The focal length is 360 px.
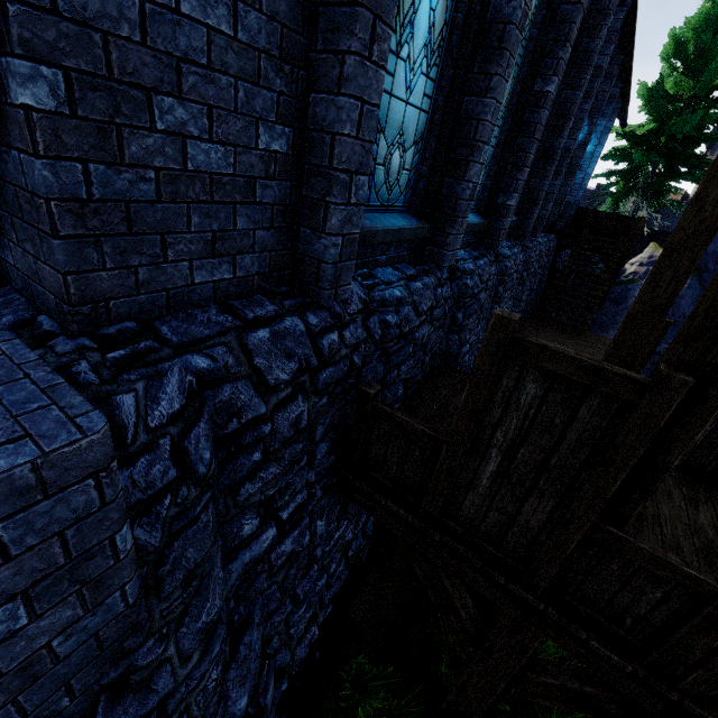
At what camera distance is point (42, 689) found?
1561mm

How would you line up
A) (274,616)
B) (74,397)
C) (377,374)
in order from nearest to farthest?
(74,397) < (274,616) < (377,374)

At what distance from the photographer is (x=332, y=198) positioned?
114 inches

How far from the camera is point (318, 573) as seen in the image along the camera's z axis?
4.11m

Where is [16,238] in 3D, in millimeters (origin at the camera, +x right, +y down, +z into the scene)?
(-2079, -732, 2178)

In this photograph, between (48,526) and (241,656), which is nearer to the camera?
(48,526)

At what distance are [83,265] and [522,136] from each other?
787 centimetres

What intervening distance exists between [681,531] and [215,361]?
205 inches

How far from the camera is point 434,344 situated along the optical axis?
6145 mm

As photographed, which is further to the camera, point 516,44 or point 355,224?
point 516,44

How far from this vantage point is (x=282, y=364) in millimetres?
2867

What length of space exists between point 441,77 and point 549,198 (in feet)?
28.5

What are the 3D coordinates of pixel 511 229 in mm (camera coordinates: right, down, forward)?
(4291, -3657, 10133)

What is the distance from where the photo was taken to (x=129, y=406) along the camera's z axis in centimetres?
188

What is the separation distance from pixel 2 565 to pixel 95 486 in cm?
33

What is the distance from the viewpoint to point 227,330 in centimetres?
266

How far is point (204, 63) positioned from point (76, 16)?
64 centimetres

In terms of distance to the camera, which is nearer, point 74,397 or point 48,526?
point 48,526

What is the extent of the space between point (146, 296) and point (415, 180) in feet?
12.5

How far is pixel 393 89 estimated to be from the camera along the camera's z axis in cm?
369

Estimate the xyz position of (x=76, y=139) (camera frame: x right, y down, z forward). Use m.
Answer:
(-1.40, -1.09, 1.78)

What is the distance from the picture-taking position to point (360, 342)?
3.95 m

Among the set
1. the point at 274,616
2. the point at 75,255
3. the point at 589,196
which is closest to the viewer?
the point at 75,255
